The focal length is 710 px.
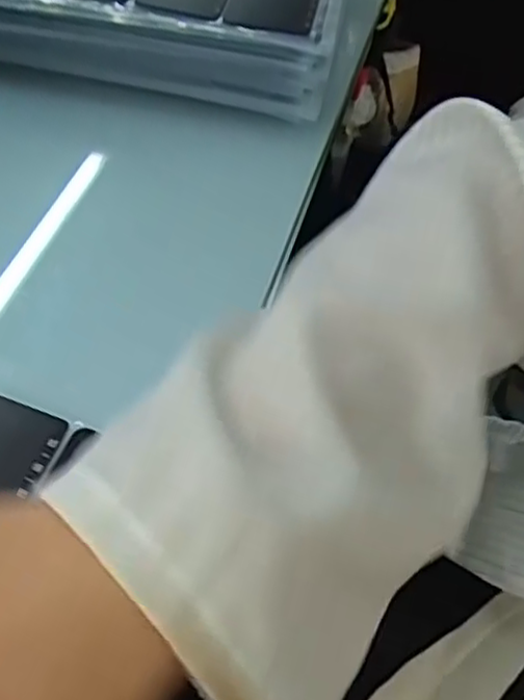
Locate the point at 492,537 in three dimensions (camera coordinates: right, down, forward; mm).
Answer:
(103, 84, 333)

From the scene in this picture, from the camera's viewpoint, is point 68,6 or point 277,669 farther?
point 68,6

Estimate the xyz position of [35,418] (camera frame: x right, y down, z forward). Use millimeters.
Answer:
(-91, 28, 282)

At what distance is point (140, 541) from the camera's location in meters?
0.187

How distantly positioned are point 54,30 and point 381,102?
51.6cm

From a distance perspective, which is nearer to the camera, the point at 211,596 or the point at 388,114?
the point at 211,596

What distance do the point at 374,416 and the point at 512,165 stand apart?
0.112 meters

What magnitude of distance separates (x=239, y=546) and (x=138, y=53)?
0.313 metres

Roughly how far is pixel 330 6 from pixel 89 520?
1.117 feet

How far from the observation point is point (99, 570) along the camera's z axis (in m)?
0.183

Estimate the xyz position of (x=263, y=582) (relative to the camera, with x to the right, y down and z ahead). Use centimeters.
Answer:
(0.0, 6.2, 19.4)

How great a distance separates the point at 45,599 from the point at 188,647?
0.124 ft

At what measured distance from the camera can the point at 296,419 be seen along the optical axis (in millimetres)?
218

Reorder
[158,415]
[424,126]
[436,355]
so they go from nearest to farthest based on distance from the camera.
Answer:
[158,415], [436,355], [424,126]

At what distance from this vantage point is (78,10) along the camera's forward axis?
0.392m

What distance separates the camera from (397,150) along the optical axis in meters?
0.310

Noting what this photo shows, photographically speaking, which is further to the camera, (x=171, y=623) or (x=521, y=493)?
(x=521, y=493)

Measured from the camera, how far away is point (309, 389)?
0.734 feet

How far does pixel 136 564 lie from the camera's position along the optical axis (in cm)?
18.4

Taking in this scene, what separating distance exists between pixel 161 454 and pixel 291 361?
2.05 inches

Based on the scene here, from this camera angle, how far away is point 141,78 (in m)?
0.411

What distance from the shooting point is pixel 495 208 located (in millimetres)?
266

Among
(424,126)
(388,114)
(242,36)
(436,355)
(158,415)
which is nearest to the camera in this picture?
(158,415)
